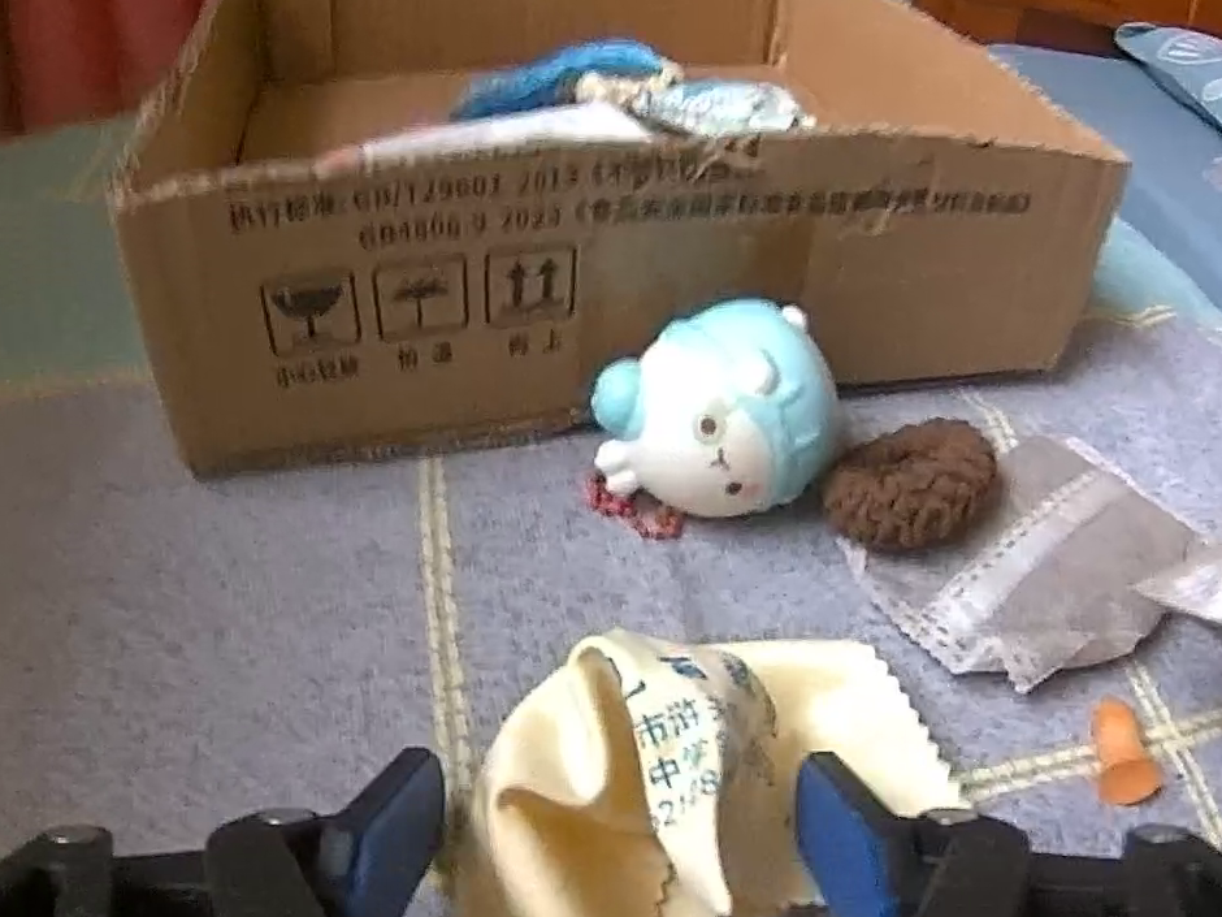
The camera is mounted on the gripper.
If the wrist rolled 180 degrees so the camera is upside down, would the blue tasselled toy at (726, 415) show up to the left or right of the brown hair scrunchie?
Options: right | left
right
Should the camera pan left to bring the cardboard box at (408, 303) to the centre of the shot?
Options: no | yes
yes
Suppose wrapping paper unrolled sideways across the frame reached the blue tasselled toy first and the brown hair scrunchie second. Which edge, right or left, did it start at?
Options: left | right
left
